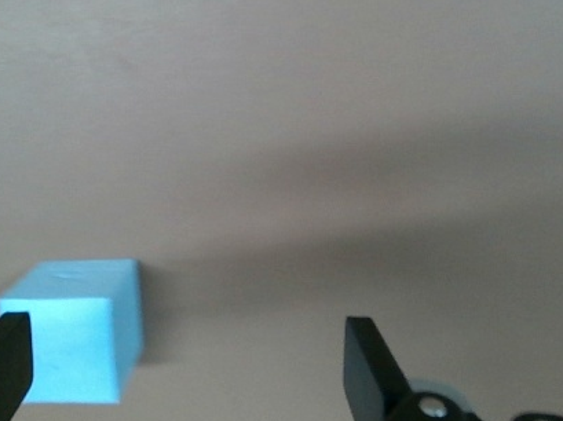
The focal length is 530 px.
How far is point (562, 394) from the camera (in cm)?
32.8
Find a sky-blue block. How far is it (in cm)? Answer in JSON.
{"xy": [81, 306], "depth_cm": 27.3}
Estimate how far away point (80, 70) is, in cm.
32.4
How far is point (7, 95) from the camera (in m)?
0.328
